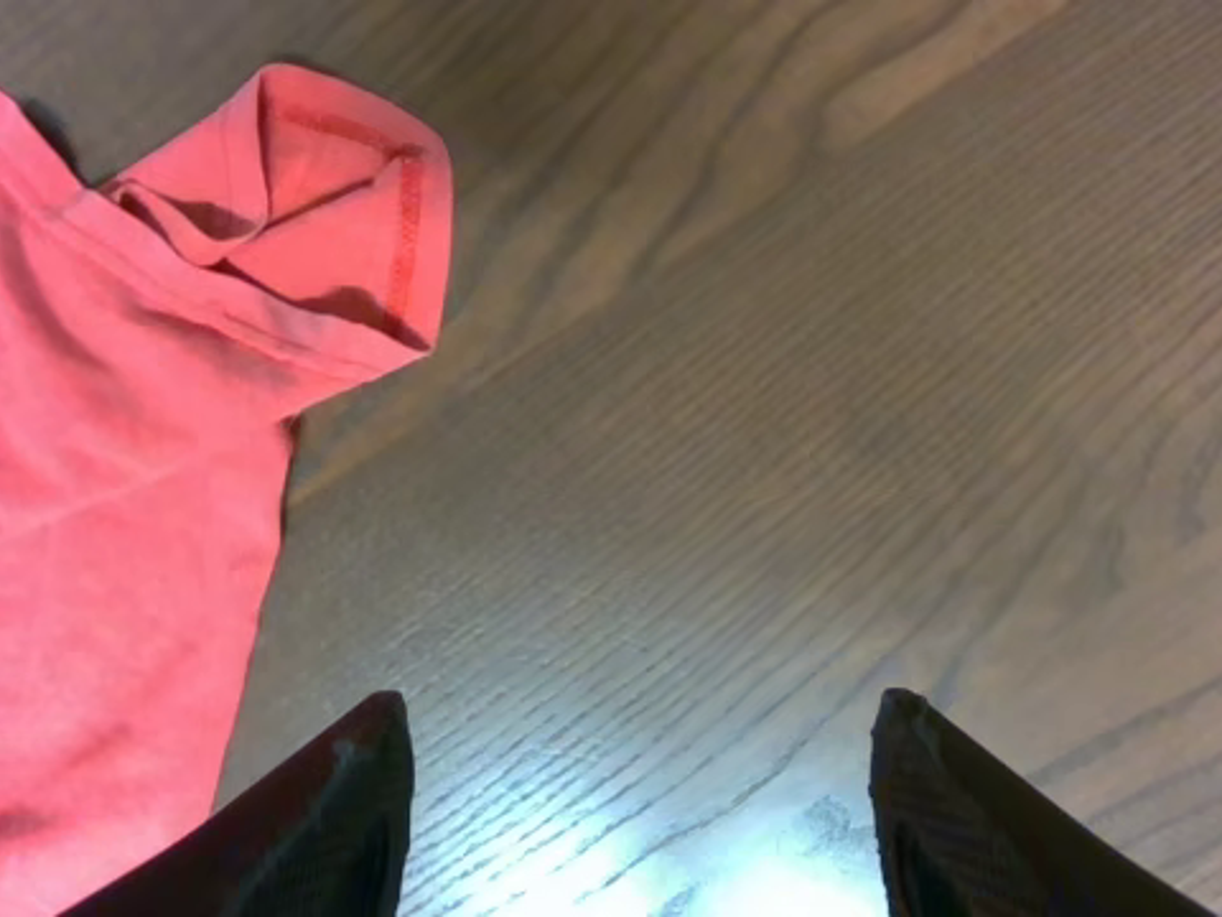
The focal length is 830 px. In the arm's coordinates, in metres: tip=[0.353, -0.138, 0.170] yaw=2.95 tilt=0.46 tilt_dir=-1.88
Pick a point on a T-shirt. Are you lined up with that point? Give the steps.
T-shirt: pixel (90, 334)
Going straight down, the gripper lands at: (609, 576)
Offset right in the picture ~ -0.168 m
Offset up in the picture ~ 0.077 m
Picture right, in the arm's axes = (cos(yaw), sin(yaw)) = (cos(2.95), sin(2.95)) = (-0.982, 0.190)
Picture up, in the arm's axes = (-sin(yaw), cos(yaw)) = (-0.190, -0.982)
Move = offset right * picture right + offset up * picture up = -0.168 * (-0.982, 0.190) + 0.077 * (-0.190, -0.982) = (0.150, -0.108) m
New position = tip + move = (0.353, -0.138) + (0.150, -0.108) = (0.503, -0.246) m
Distance to move = sqrt(0.150**2 + (-0.108)**2) = 0.185 m
Lined up (within 0.02 m)? 0.185 >= 0.02, so no
